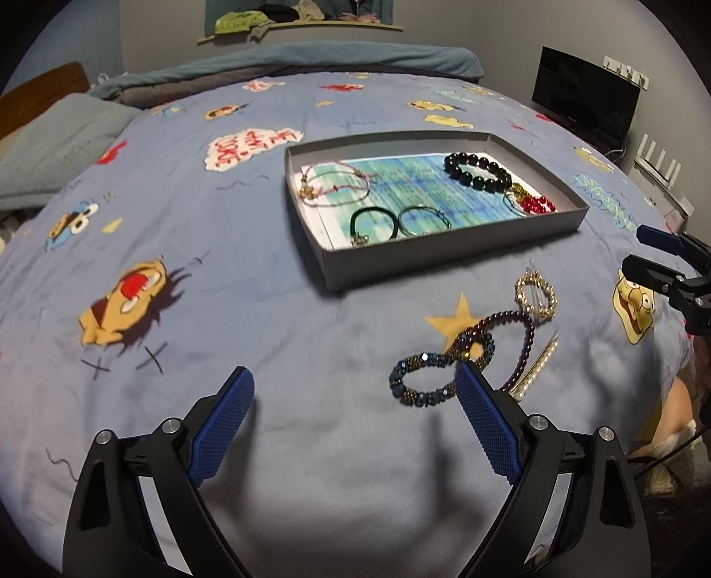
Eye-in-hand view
* **camera proximity point 292,293 vs point 402,96:** Point 292,293
* **farther from viewpoint point 384,278 vs point 274,382:** Point 384,278
* **point 423,514 z distance from camera:** 104 mm
